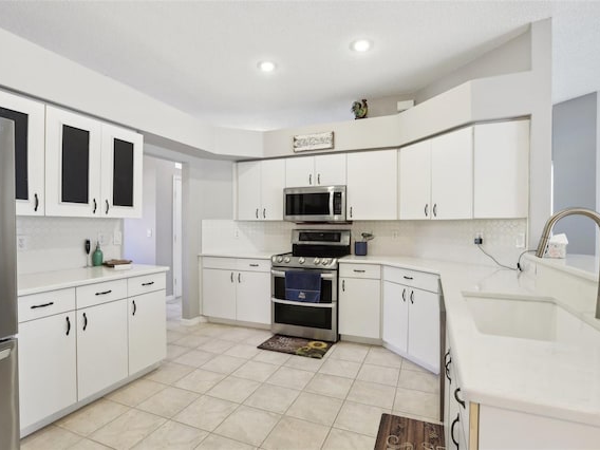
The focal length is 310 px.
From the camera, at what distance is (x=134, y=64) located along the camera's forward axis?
295cm

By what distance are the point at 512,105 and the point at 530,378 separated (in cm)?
246

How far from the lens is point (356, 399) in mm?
2339

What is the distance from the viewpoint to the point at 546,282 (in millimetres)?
1647

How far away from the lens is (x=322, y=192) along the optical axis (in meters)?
3.73

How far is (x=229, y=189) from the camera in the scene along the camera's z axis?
4.36 metres

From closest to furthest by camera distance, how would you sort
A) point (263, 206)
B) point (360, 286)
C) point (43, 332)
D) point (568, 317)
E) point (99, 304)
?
1. point (568, 317)
2. point (43, 332)
3. point (99, 304)
4. point (360, 286)
5. point (263, 206)

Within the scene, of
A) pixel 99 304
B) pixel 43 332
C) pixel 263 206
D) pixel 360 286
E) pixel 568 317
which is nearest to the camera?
pixel 568 317

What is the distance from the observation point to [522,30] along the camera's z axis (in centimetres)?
246

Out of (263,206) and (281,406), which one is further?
(263,206)

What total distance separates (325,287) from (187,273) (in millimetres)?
1875

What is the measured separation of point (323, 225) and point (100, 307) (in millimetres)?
2624

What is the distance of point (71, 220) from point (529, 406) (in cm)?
317

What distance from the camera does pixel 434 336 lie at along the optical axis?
8.80 feet

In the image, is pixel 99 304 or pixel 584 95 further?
pixel 584 95

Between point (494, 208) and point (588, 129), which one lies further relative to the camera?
point (588, 129)

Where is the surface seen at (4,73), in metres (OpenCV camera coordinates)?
(-1.84, -0.95, 1.91)

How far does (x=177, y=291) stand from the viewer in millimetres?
5434

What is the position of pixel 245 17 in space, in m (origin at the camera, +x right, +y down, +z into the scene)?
(-0.40, -1.52, 2.25)

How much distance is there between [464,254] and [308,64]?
239 centimetres

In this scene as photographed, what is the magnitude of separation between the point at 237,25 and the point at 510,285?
2622 mm

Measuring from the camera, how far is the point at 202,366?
113 inches

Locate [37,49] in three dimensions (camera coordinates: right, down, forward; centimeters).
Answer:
(-178, -119, 207)
